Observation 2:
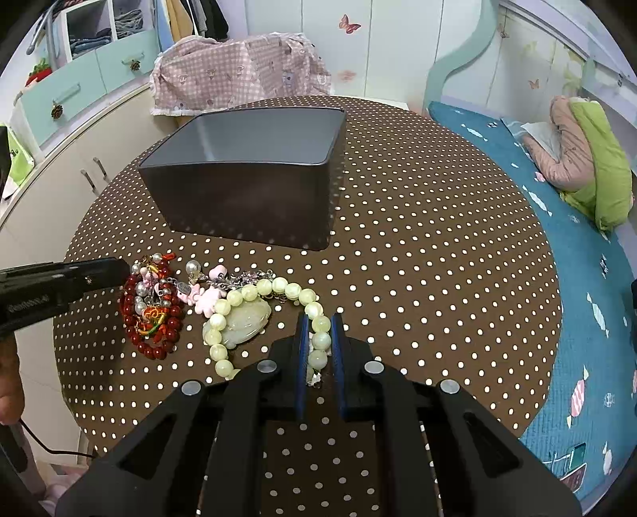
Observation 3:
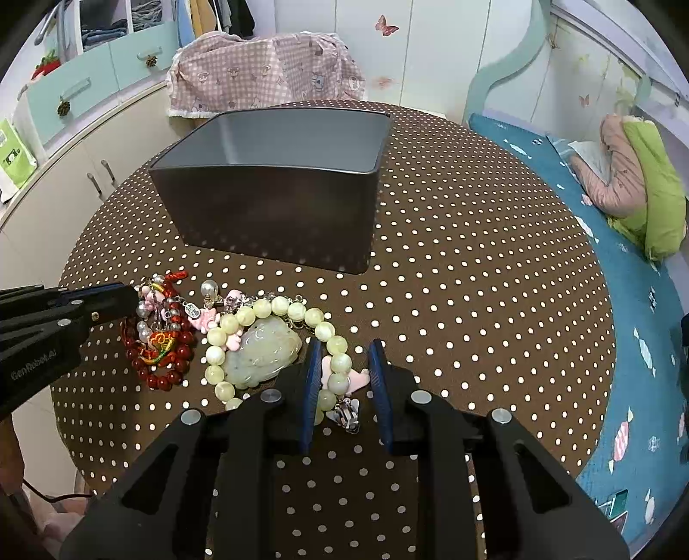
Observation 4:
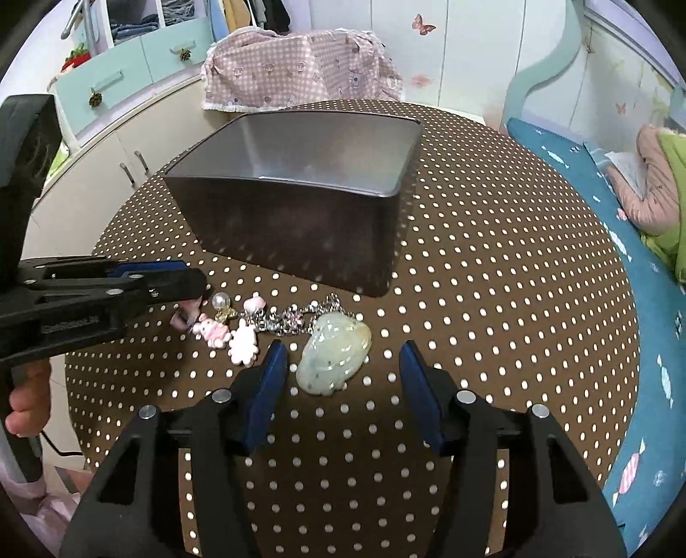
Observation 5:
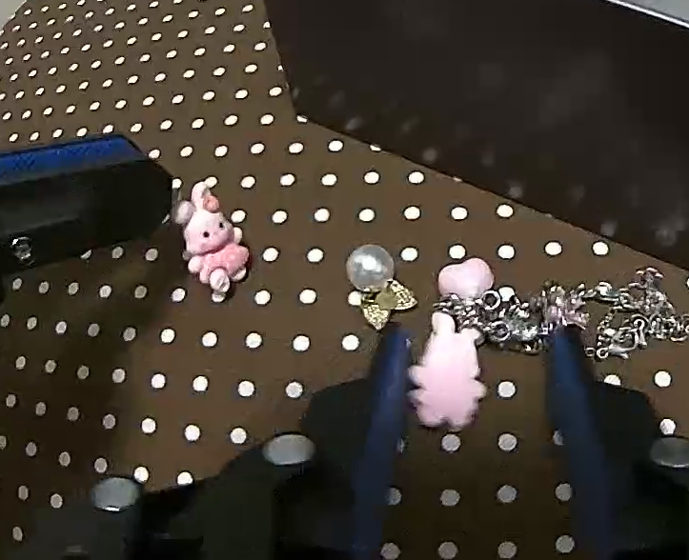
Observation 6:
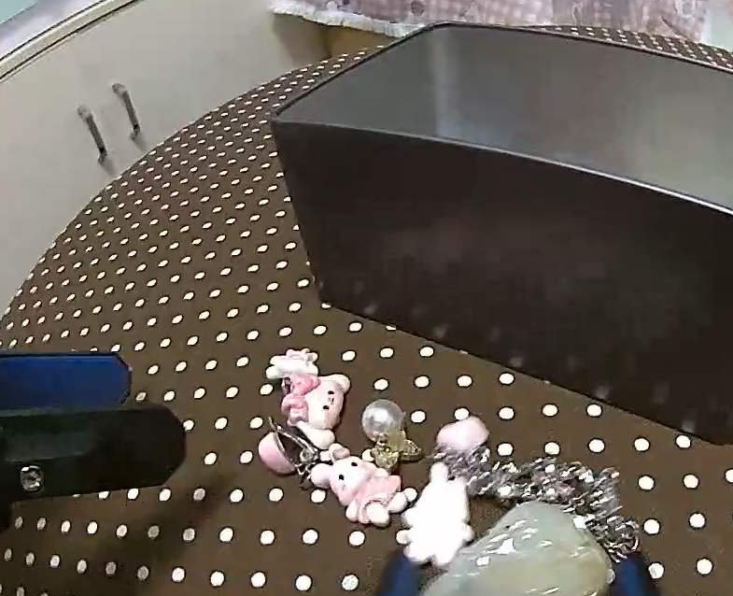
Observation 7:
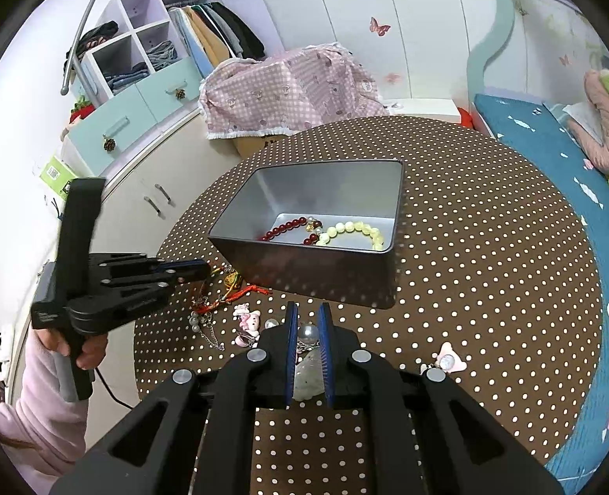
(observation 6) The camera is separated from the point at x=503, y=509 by 129 millimetres.
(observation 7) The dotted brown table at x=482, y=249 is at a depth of 169 millimetres.
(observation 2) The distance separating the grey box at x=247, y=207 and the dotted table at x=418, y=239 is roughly 126 millimetres.
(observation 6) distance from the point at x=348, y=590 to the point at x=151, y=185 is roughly 257 millimetres
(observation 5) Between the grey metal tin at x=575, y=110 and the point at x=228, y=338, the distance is 97 millimetres.
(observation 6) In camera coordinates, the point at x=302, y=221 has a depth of 176 millimetres.
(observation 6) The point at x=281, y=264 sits 221 millimetres from the camera.
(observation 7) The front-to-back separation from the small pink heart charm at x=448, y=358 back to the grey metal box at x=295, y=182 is 105 millimetres.
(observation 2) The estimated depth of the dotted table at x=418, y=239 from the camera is 177 millimetres.
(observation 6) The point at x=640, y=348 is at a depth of 126 millimetres.
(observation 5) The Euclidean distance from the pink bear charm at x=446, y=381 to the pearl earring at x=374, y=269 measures 31 millimetres.
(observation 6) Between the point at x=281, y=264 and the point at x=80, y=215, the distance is 166 millimetres.
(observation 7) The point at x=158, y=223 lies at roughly 847 millimetres from the camera.
